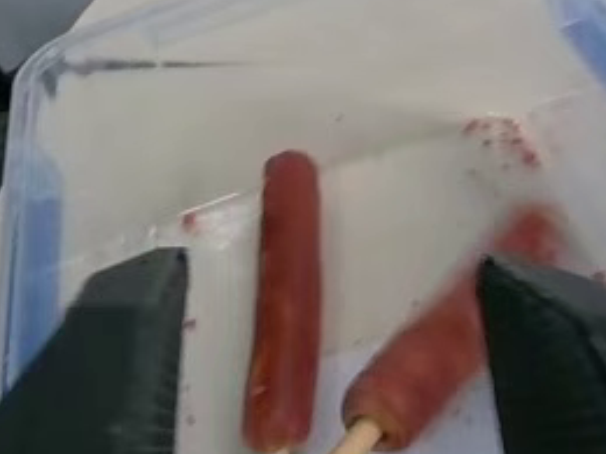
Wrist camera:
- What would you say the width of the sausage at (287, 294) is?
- 0.016 metres
